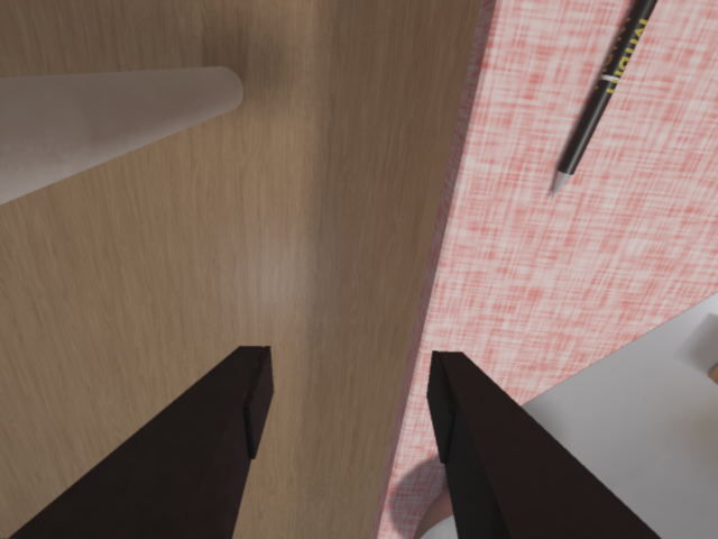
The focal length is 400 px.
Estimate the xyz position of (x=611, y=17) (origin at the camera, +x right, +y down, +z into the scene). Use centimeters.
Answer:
(10.8, -10.8, 17.2)

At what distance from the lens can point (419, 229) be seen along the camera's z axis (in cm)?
105.5

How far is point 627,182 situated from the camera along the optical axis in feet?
0.674

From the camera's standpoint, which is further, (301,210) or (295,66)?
(301,210)

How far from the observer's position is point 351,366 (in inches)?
49.92

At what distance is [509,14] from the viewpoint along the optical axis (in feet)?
0.561

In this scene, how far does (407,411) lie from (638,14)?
0.247 meters

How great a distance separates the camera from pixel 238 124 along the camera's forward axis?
3.050ft

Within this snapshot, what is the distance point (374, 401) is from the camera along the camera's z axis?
1338 millimetres

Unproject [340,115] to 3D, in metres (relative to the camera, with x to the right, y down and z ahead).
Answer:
(-0.042, -0.354, 0.923)

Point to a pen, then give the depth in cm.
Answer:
(604, 90), 17.8 cm

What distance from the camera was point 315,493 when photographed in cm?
156.1

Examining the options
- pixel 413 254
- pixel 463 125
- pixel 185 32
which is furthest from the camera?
pixel 413 254

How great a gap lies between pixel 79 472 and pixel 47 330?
651 millimetres

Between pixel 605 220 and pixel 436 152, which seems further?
pixel 436 152

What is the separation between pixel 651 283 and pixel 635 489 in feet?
0.638

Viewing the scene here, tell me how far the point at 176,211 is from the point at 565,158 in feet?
3.316

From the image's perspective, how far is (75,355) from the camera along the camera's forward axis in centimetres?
123.7
